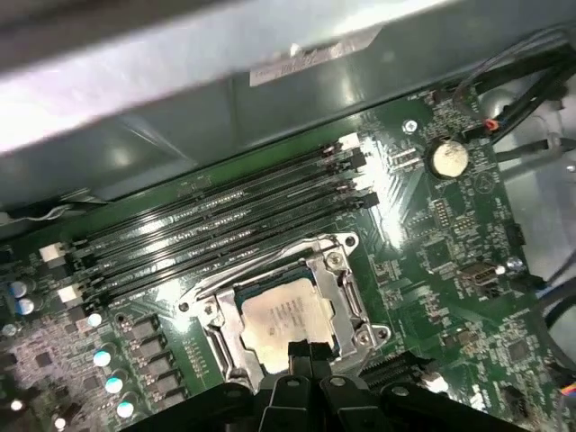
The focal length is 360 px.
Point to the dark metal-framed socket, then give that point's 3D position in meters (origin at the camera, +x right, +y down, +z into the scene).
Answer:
(351, 298), at (0.034, 0.042, 0.190)

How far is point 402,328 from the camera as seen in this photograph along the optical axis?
203mm

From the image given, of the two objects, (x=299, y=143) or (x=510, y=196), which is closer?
(x=299, y=143)

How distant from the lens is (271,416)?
3.45 inches

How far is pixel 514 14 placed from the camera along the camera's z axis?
112mm

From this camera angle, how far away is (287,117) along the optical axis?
142 millimetres

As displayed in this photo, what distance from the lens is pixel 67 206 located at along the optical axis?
0.161 metres

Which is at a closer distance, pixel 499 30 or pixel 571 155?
pixel 499 30

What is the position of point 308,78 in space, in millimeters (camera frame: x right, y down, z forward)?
(5, -38, 96)

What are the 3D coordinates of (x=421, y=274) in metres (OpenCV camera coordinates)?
(0.076, 0.031, 0.202)

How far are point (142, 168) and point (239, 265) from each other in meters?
0.068

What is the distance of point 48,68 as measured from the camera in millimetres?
34

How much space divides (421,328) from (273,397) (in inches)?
5.19

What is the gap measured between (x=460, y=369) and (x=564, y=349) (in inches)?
3.20

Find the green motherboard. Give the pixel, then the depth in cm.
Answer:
(432,234), 20.1 cm

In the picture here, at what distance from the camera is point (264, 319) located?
0.607 feet

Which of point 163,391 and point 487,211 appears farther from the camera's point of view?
point 487,211

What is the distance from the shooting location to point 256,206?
0.611ft

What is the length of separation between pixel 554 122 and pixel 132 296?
0.271 meters
